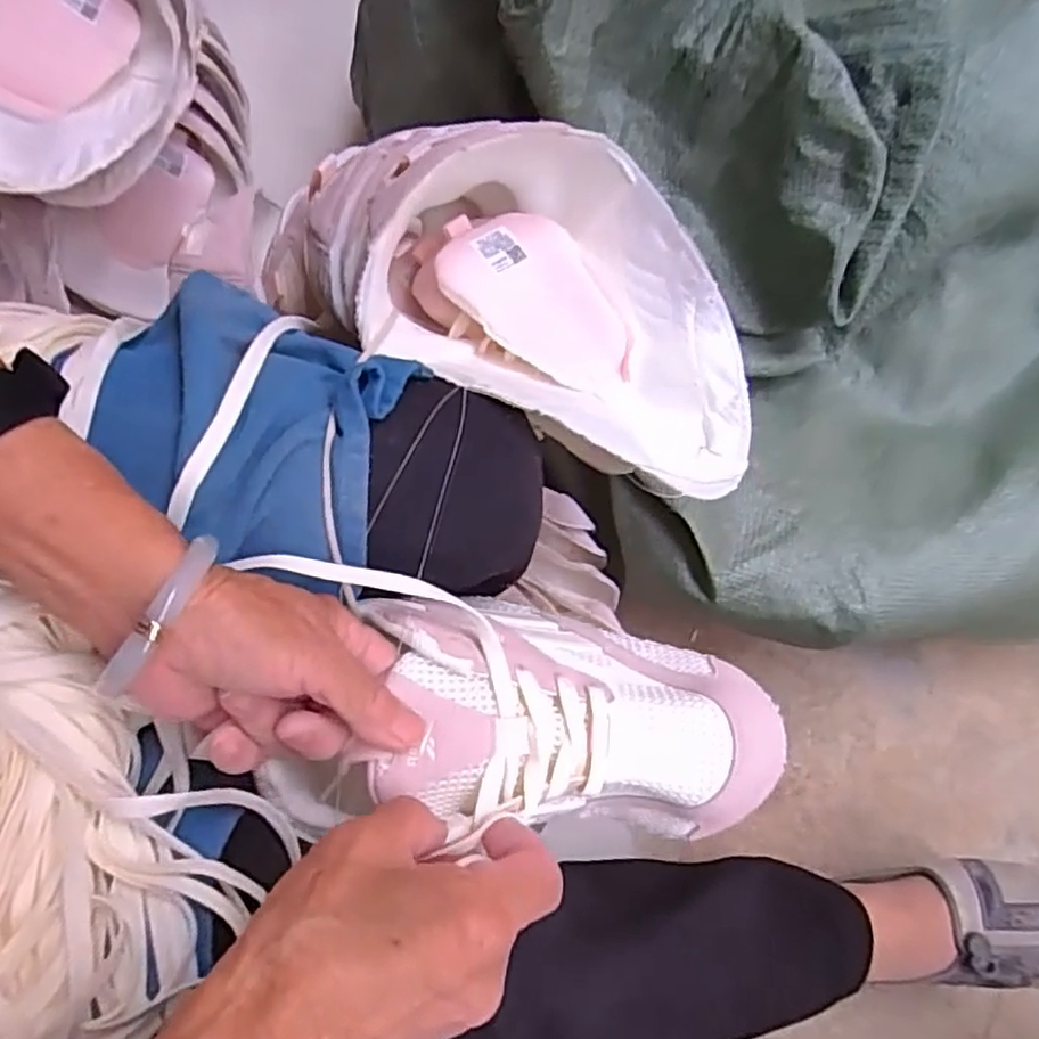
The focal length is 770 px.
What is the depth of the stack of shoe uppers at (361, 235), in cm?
39.0
